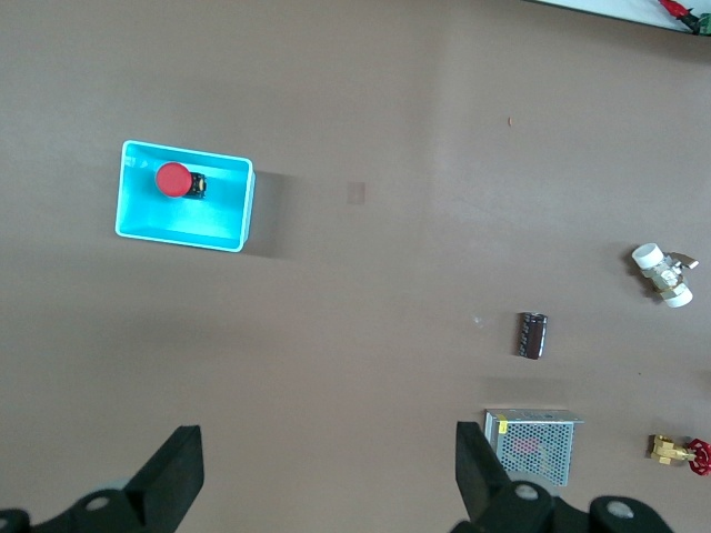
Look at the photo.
required lateral move for the red button at 173,180: left
fingers-to-red button at 173,180 vertical offset, gripper frame (centimetres): up: 14
the red button at 173,180 forward offset from the gripper tips along the gripper's pointing direction (centimetres): 33
